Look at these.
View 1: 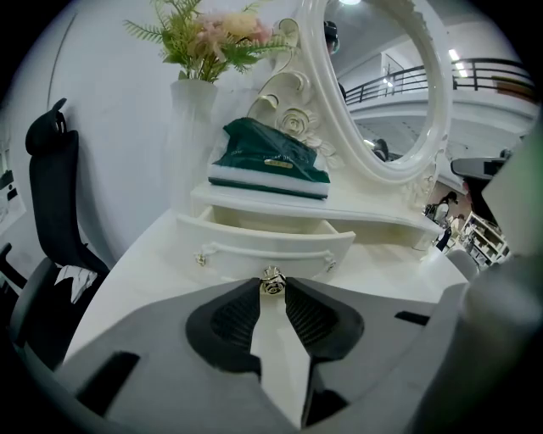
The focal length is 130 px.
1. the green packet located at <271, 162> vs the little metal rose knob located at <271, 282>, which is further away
green packet
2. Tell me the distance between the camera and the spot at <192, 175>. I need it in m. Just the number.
0.178
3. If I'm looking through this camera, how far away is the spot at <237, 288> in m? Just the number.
0.082
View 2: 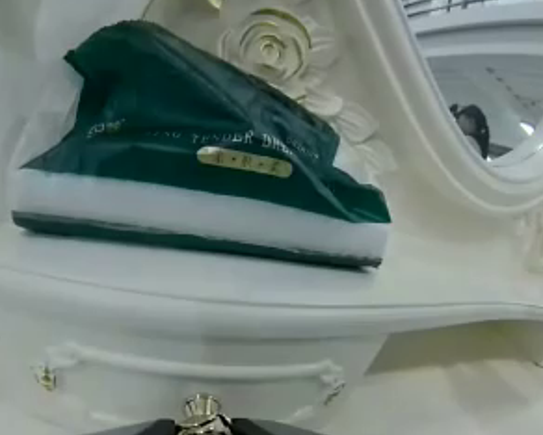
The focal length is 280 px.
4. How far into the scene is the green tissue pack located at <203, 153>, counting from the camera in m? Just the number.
0.091
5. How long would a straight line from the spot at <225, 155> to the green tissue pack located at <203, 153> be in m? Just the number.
0.007
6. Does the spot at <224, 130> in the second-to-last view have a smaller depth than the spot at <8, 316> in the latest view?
No.
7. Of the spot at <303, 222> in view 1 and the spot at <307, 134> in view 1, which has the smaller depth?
spot at <303, 222> in view 1
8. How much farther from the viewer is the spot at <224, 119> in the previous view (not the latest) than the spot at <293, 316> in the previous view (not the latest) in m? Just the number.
0.094
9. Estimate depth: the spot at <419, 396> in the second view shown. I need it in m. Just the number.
0.198
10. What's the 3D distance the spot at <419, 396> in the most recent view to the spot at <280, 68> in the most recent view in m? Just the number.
0.262
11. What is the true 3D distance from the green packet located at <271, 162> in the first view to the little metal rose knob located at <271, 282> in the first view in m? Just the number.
0.122
